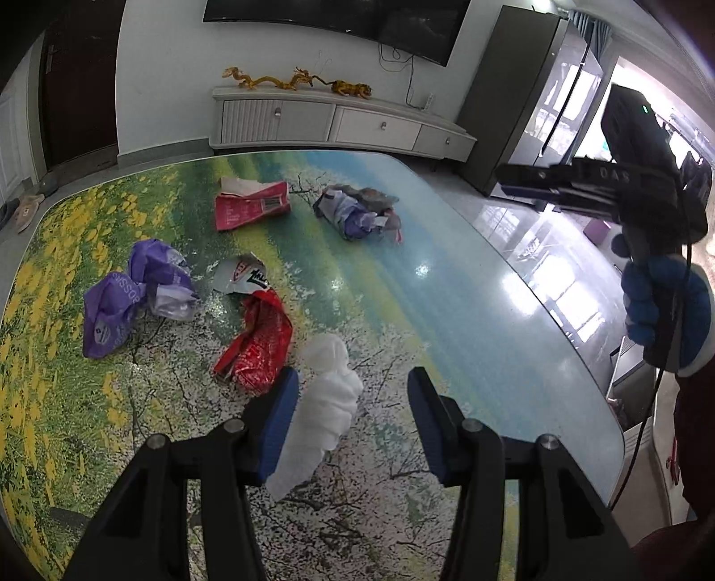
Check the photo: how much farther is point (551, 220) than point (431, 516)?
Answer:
2.136m
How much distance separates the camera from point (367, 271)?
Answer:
0.230m
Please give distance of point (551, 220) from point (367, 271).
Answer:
3.015m
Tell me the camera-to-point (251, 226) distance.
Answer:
0.232m
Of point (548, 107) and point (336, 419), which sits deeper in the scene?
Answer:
point (548, 107)
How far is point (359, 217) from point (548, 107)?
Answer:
2.159m
